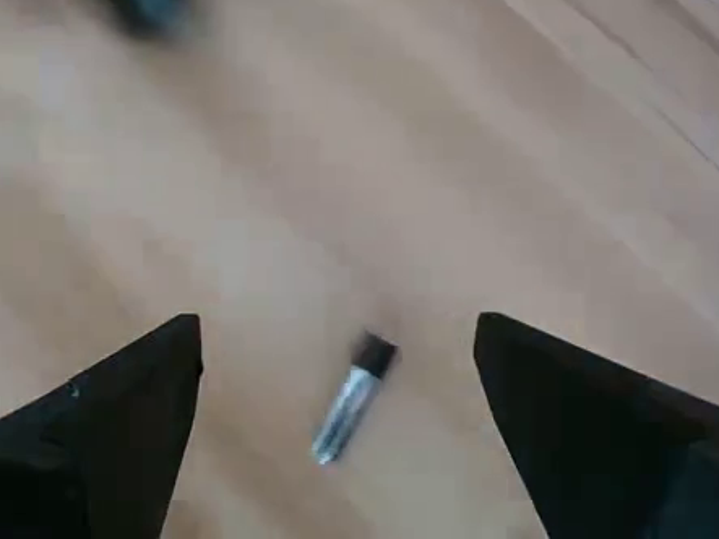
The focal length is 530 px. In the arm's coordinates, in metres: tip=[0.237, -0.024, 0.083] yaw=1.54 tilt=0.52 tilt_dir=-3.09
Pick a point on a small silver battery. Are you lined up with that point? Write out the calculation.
Small silver battery: at (346, 396)
Spot straight below the gripper: (333, 333)
Gap right in the picture ≈ 0.005 m
Gap up in the picture ≈ -0.024 m
Picture right, in the arm's axes = (cos(yaw), sin(yaw)) = (cos(1.54), sin(1.54)) = (0.031, 1.000)
Picture up, in the arm's axes = (-sin(yaw), cos(yaw)) = (-1.000, 0.031)
Move = gap right * picture right + gap up * picture up = 0.005 * (0.031, 1.000) + (-0.024) * (-1.000, 0.031) = (0.024, 0.004) m
Goal = tip + move = (0.237, -0.024) + (0.024, 0.004) = (0.261, -0.020) m
Length of the move = sqrt(0.024^2 + 0.004^2) = 0.024 m
Lined up (within 0.02 m)? 0.024 >= 0.02, so no
